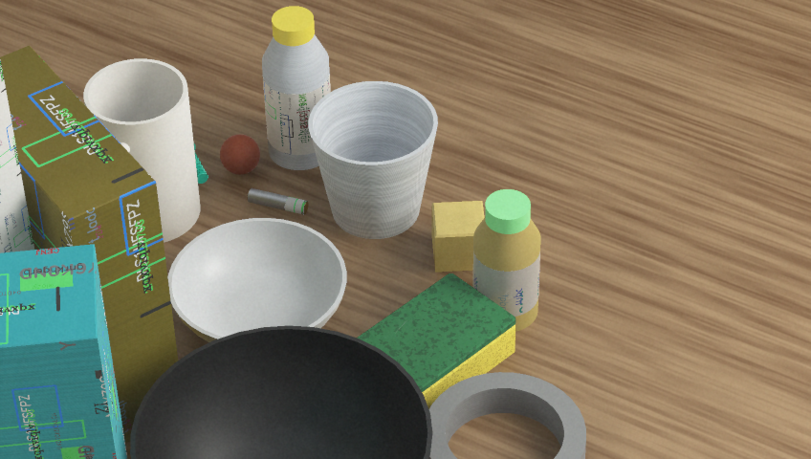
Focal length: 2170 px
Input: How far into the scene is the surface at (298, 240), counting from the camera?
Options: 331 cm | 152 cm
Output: 152 cm
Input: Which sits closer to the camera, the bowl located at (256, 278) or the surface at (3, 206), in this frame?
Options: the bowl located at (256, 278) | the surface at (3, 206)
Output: the surface at (3, 206)
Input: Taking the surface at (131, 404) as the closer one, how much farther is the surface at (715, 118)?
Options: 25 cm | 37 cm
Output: 25 cm
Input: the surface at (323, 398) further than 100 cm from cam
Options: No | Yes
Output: Yes
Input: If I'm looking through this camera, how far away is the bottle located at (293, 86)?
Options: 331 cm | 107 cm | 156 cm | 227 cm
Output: 156 cm
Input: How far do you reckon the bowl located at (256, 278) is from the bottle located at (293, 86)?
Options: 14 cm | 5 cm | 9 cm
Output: 14 cm
